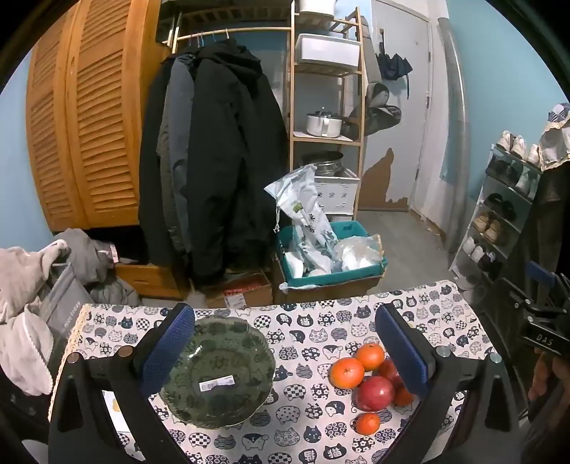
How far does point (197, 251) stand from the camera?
645 mm

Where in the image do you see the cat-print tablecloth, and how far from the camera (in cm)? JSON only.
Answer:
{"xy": [306, 318], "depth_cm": 49.2}

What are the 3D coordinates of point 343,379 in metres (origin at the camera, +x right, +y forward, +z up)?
(0.112, 0.334, -0.255)

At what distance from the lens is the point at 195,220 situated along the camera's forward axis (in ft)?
1.956

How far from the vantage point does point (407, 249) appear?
1399mm

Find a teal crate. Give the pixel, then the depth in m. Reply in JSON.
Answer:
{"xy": [331, 257], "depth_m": 0.731}

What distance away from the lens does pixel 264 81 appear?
0.778 m

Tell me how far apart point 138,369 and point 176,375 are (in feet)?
1.382

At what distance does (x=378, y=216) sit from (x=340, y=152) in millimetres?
957

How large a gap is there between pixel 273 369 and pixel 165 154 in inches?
24.09

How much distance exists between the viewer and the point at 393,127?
4.773ft

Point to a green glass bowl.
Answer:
[217,371]

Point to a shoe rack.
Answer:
[499, 214]

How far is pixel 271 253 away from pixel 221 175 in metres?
0.357

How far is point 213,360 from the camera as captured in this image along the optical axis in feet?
1.327

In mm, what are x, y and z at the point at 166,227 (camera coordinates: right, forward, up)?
(-382, 643, 42)

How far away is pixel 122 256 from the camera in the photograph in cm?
86.6

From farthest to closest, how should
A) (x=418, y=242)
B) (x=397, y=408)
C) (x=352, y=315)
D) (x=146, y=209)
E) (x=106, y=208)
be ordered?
1. (x=418, y=242)
2. (x=106, y=208)
3. (x=146, y=209)
4. (x=352, y=315)
5. (x=397, y=408)

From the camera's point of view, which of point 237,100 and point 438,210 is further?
point 438,210

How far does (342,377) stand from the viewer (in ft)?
1.106

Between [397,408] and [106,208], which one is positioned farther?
[106,208]
